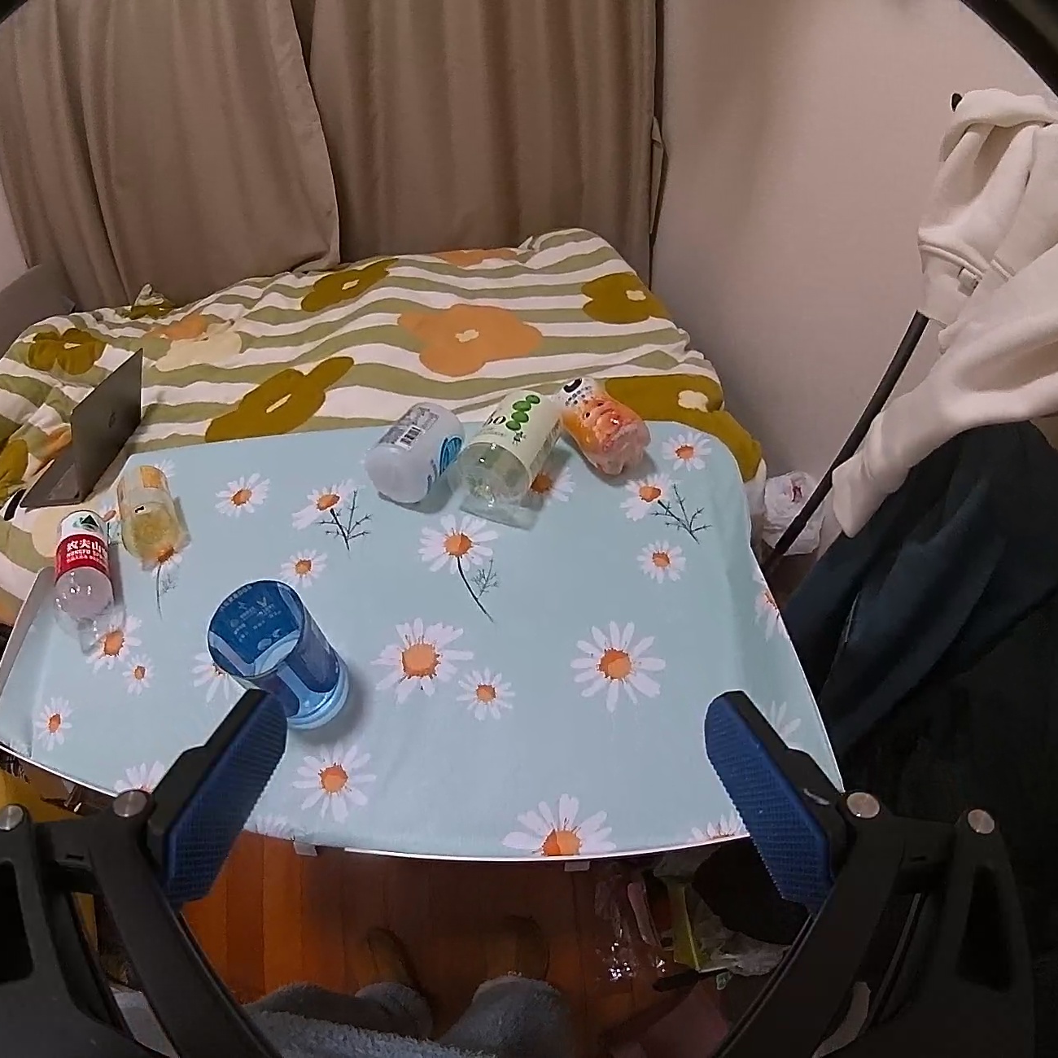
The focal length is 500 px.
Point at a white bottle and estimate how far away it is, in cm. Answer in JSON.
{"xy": [410, 456], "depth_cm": 39.5}
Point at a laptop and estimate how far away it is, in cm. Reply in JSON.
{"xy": [103, 420], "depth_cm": 75.0}
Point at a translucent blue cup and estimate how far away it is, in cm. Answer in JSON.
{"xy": [266, 640], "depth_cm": 31.9}
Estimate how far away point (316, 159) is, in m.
1.006
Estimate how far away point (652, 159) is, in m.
1.065
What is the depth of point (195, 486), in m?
0.467
